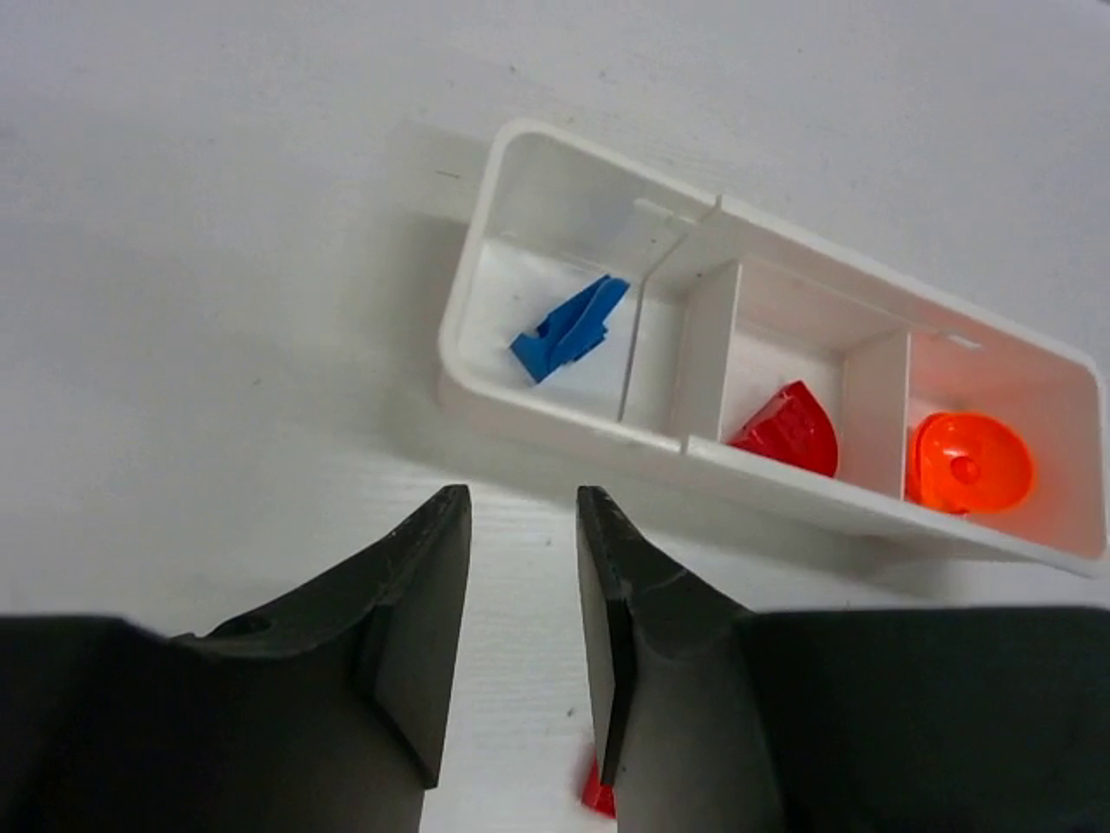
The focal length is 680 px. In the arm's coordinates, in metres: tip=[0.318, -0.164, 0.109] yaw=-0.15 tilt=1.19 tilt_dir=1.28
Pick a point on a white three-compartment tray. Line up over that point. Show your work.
White three-compartment tray: at (677, 377)
Where the gripper would land: (446, 547)
Offset right in the image: about 0.093 m
Offset up in the image: about 0.074 m
Image right, in the arm's axes = (cos(yaw), sin(yaw)) = (cos(-0.15), sin(-0.15)) = (0.989, -0.149)
Image up, in the arm's axes = (-sin(yaw), cos(yaw)) = (0.149, 0.989)
Move = offset right * image right + offset up * image up = 0.093 * (0.989, -0.149) + 0.074 * (0.149, 0.989) = (0.103, 0.059) m
Target = tip + move = (0.318, -0.164) + (0.103, 0.059) = (0.421, -0.105) m
Length of the move = sqrt(0.103^2 + 0.059^2) = 0.119 m
Lined up already (within 0.02 m)? 0.119 >= 0.02, so no
